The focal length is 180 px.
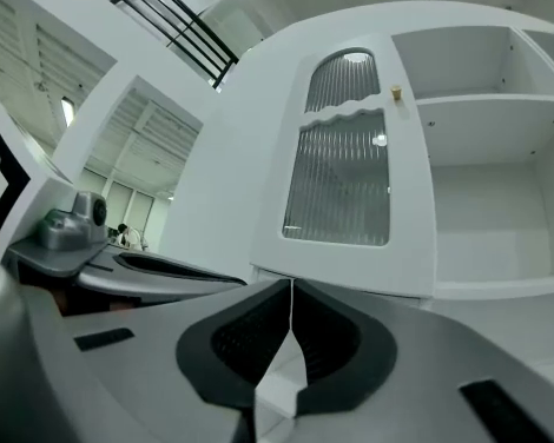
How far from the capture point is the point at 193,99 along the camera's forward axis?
1.42 meters

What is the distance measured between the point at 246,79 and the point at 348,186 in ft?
5.57

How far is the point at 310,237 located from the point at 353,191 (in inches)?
3.98

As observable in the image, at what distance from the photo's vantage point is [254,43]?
2739 millimetres

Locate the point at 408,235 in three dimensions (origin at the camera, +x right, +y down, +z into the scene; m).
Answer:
(0.166, 0.022, 0.195)

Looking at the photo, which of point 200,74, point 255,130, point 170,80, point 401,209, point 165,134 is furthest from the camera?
point 165,134

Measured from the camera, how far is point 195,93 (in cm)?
141.9

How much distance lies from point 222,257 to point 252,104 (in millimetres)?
1015

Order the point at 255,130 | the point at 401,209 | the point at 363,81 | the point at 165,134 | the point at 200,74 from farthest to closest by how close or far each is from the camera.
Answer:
the point at 165,134 → the point at 200,74 → the point at 255,130 → the point at 363,81 → the point at 401,209

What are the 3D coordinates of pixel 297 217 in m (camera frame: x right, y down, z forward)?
(0.036, -0.007, 0.314)

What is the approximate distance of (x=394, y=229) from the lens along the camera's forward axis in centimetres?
20.8

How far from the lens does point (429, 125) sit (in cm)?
25.6

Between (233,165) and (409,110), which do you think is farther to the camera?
(233,165)

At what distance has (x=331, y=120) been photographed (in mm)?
312

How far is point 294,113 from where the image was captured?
38.3 cm

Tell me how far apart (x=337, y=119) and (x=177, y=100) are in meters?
1.70

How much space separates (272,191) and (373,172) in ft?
0.64

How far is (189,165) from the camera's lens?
1457mm

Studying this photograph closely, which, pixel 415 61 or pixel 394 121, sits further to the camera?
pixel 415 61

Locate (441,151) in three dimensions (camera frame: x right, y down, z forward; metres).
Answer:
(0.405, -0.161, 0.313)

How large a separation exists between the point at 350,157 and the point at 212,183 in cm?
96.8

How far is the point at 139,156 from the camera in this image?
2.91 metres

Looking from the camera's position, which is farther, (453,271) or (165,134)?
(165,134)
